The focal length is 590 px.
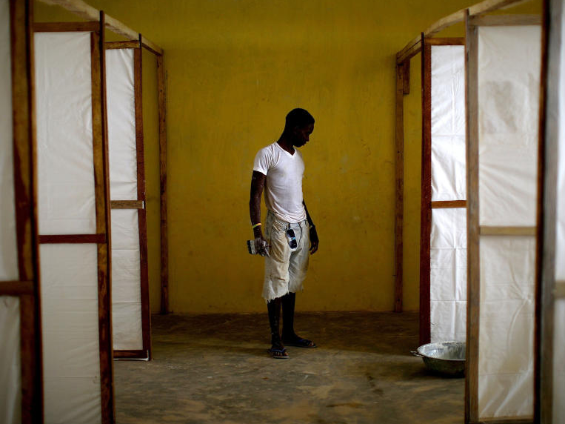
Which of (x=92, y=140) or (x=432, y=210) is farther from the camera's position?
(x=432, y=210)

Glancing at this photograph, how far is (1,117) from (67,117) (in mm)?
896

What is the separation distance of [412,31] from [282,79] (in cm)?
126

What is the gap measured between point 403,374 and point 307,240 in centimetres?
113

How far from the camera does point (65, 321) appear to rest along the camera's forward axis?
2906 mm

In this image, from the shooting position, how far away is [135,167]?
4.03 metres

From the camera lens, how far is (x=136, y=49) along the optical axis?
3963mm

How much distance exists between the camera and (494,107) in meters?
2.89

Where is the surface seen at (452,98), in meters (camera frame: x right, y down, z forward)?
(1.17, -0.78, 4.05)

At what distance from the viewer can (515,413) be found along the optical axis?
9.65 feet

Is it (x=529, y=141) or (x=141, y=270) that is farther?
(x=141, y=270)

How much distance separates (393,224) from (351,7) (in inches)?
79.2

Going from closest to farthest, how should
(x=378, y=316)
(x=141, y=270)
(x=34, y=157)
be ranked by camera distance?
(x=34, y=157), (x=141, y=270), (x=378, y=316)

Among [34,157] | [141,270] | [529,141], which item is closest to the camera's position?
[34,157]

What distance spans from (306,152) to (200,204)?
3.55ft

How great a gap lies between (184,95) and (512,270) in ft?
11.3

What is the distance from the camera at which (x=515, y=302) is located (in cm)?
292

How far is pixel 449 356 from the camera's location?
3.98 m

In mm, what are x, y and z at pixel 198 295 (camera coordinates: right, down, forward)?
(-773, 769, 5482)

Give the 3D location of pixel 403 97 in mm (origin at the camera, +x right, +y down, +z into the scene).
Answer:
(1108, -1044, 5385)

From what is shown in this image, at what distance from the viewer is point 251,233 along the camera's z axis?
544cm

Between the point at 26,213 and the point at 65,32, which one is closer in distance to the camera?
the point at 26,213

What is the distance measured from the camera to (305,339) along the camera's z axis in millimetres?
4466
